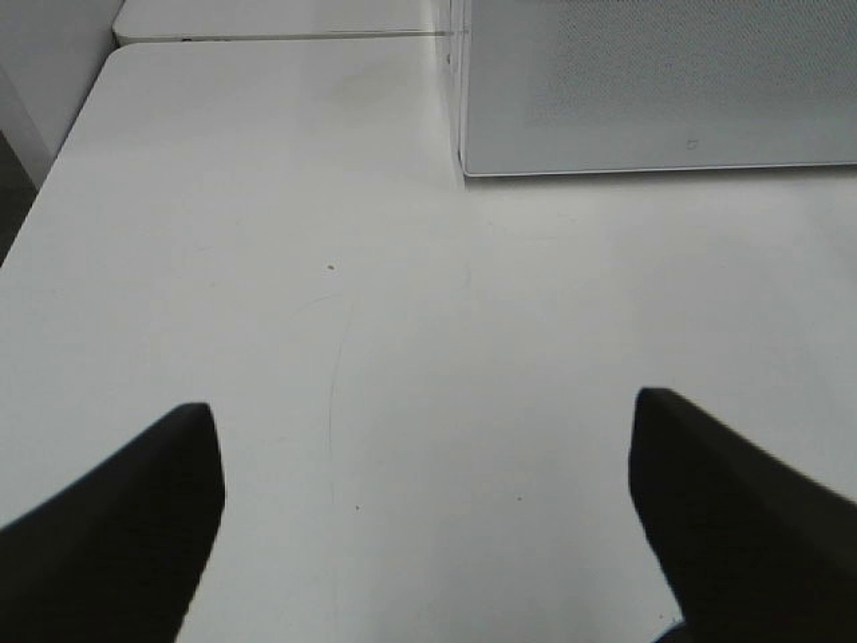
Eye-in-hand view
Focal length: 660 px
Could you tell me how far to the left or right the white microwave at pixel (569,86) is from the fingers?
10.7cm to the right

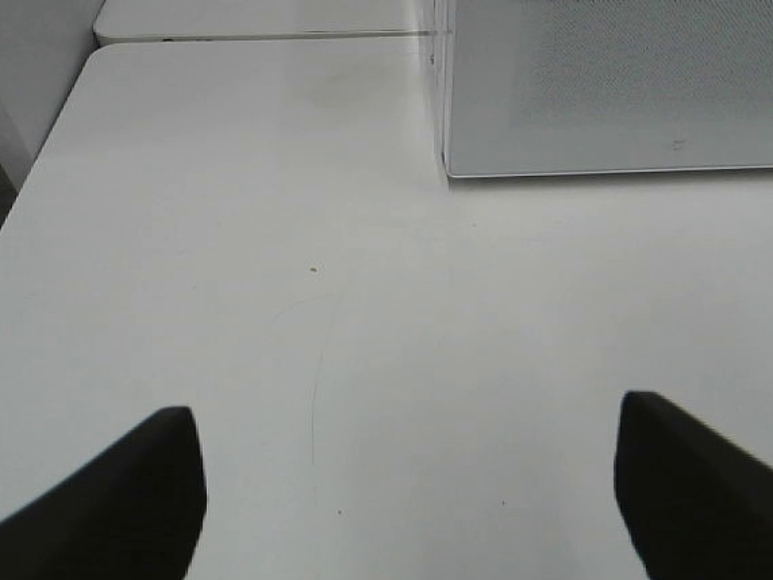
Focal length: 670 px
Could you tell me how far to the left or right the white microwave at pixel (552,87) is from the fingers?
10.5cm to the right

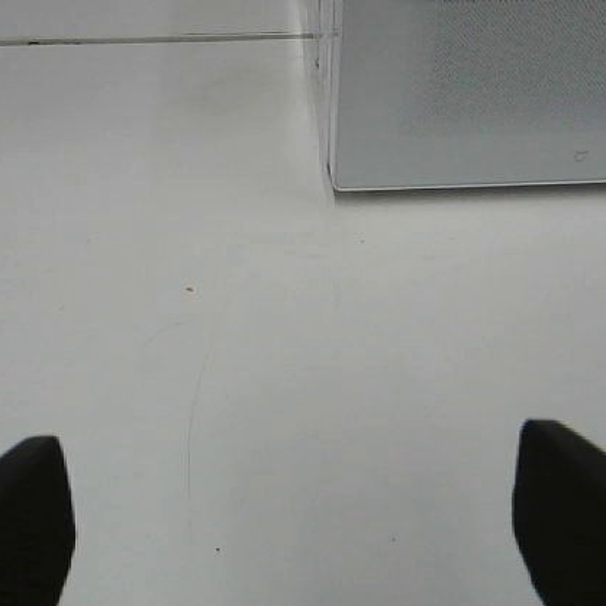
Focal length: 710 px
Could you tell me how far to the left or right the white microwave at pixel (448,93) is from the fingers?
10.7cm to the right

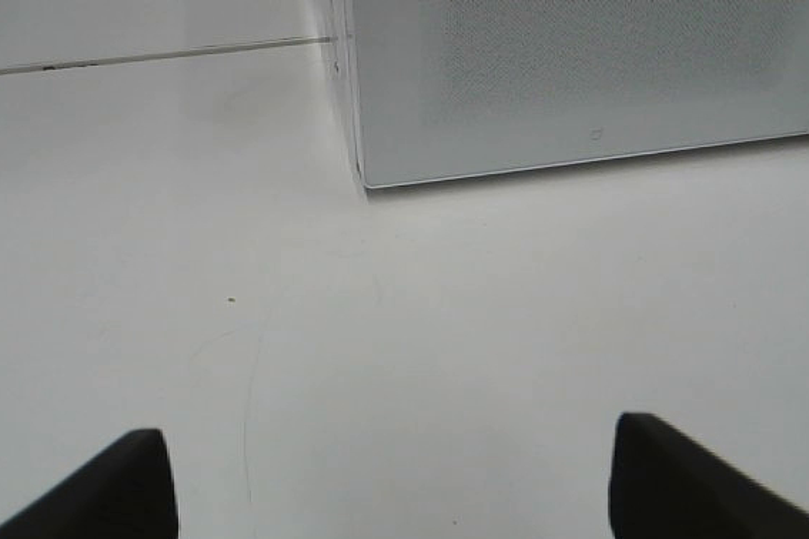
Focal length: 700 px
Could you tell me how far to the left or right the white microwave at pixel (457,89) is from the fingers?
4.9cm to the right

